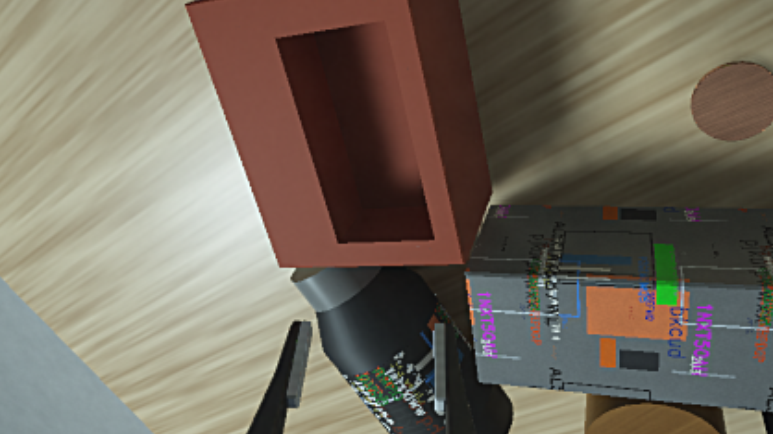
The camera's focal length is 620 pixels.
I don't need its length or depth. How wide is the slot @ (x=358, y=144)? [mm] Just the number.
30

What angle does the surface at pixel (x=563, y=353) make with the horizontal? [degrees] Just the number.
0

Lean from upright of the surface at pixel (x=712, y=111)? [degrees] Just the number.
90

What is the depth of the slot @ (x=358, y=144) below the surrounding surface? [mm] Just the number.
21

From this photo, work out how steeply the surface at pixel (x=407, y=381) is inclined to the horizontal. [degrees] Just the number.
27

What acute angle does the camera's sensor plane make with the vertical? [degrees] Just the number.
54

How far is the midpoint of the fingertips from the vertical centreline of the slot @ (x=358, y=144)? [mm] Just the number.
31

